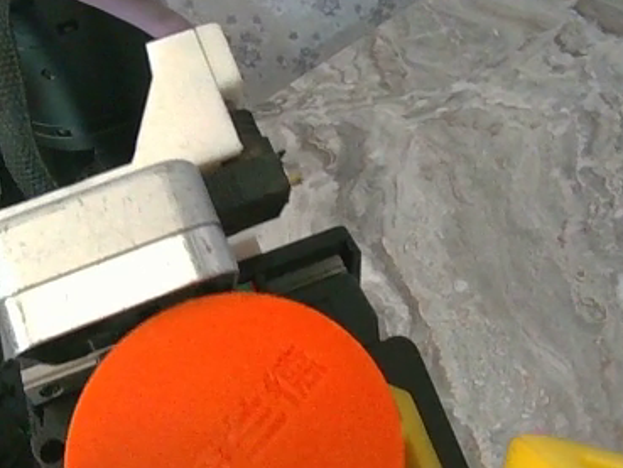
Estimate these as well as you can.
[INFO] pixel <102, 325> distance from lens: 0.108 m
[INFO] nearest pick (pixel <480, 112>, pixel <525, 386>): Pixel <525, 386>
[INFO] distance camera to pixel <313, 402>: 0.095 m
[INFO] which farther pixel <416, 0> or pixel <270, 161>: Pixel <416, 0>
[INFO] camera-to-pixel <439, 32> distance: 0.730 m
[INFO] Euclidean distance pixel <416, 0> to pixel <525, 386>: 0.490 m
